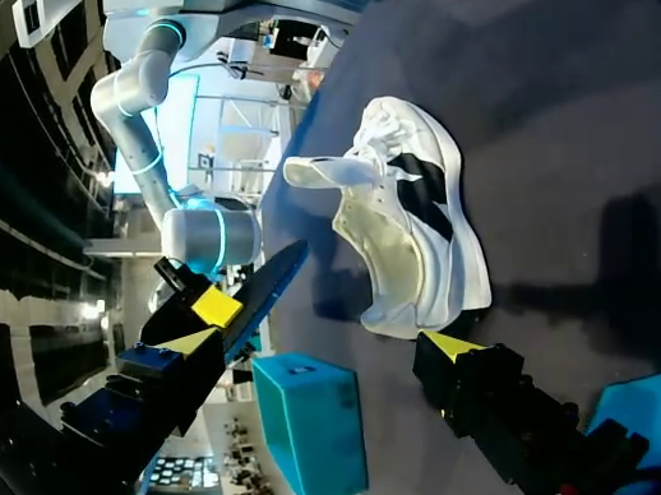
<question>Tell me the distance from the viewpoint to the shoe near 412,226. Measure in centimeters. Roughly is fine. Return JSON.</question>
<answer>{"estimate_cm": 22}</answer>
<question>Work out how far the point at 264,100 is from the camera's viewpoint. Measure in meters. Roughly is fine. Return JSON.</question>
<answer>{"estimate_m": 3.03}</answer>
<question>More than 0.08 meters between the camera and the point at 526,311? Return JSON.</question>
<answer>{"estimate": true}</answer>
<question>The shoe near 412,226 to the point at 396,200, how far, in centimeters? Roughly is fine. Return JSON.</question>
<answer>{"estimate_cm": 3}</answer>
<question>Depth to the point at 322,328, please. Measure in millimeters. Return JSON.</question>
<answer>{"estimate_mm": 596}</answer>
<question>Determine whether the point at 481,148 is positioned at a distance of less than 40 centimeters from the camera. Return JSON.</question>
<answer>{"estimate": true}</answer>
